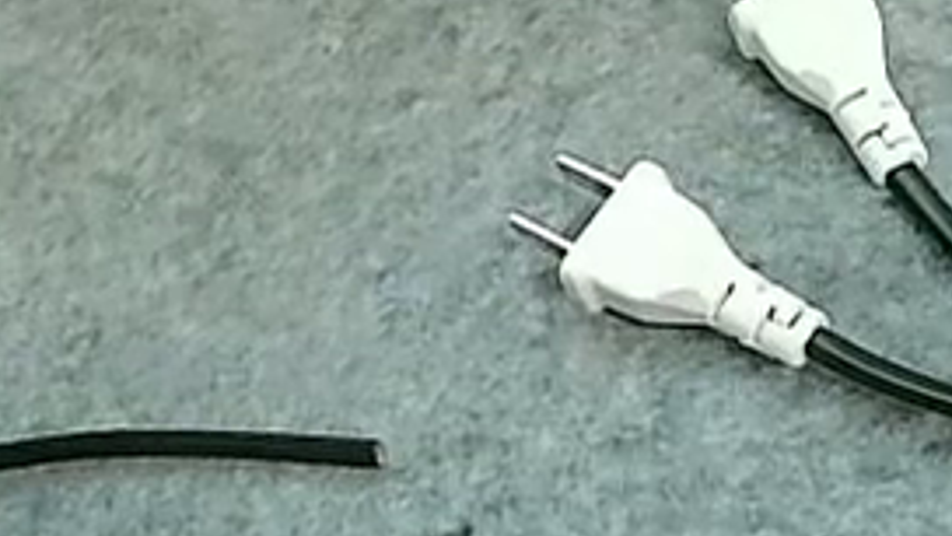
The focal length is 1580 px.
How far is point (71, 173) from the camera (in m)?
0.297
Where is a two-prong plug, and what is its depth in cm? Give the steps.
Position in the image: (652, 260)
Edges: (627, 318), (711, 224)
Apparent size = √((711 − 627)² + (318 − 224)²) = 126 px
True size ≈ 1.9 cm
Distance = focal length × true size / apparent size = 1580 × 1.9 / 126 = 23.8 cm
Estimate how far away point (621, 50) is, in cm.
27.4
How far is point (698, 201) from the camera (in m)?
0.252
